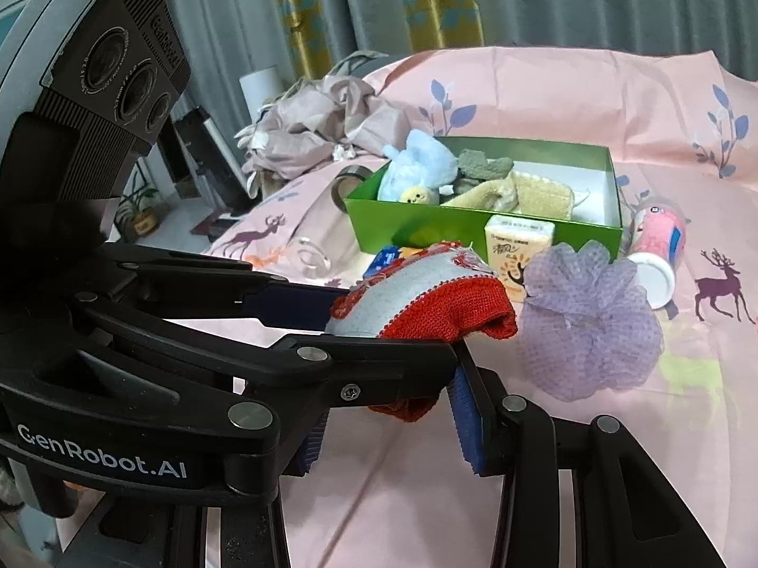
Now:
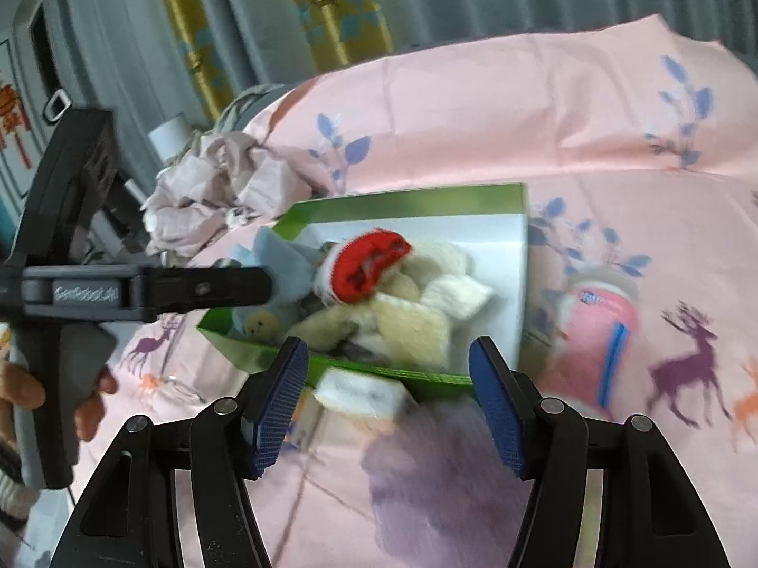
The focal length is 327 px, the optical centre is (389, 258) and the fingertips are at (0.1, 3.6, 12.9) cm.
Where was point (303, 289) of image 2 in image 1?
[449, 177]
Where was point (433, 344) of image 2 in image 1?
[563, 210]
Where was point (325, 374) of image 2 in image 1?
[491, 218]
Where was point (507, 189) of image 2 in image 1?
[595, 149]
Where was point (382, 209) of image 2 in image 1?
[497, 150]
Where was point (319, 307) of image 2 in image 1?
[466, 188]
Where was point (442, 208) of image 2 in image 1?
[542, 157]
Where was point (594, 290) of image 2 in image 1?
[661, 207]
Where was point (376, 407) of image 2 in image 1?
[537, 234]
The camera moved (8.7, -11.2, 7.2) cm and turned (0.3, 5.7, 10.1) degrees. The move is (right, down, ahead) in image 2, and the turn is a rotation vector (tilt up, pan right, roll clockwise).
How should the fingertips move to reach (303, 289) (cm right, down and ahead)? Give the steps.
In image 1: (449, 177)
Lens distortion: small
Without the rotation = (449, 177) rotated by (-0.3, -5.7, -10.1) degrees = (401, 173)
Parallax in y = 173 − 289 = -116 px
Pixels from centre = 173 − 258 = -85 px
Depth = (focal length × move down − pixels from centre × move ahead) ÷ parallax = (327 × (-11.2) − (-85) × 7.2) ÷ (-116) = (-3662.4 − (-612)) ÷ (-116) = -3050.4 ÷ (-116) = 26.3 cm
Right of the camera ≈ -7.2 cm
Down from the camera ≈ 2.6 cm
From the fingertips = (right, down, depth) − fingertips = (-7.2, 2.6, 26.3) − (0.1, 3.6, 12.9) = (-7.3, -1.0, 13.4) cm
If I closed now, would that point be between the fingertips? no
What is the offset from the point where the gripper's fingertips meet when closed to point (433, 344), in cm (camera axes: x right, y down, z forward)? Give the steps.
In image 1: (563, 210)
Lens distortion: too large to triangulate
Depth ≈ 19.0 cm
Right of the camera ≈ 2.6 cm
Down from the camera ≈ 5.2 cm
From the fingertips = (right, down, depth) − fingertips = (2.6, 5.2, 19.0) − (0.1, 3.6, 12.9) = (2.5, 1.6, 6.1) cm
If I closed now, would that point be between the fingertips? no
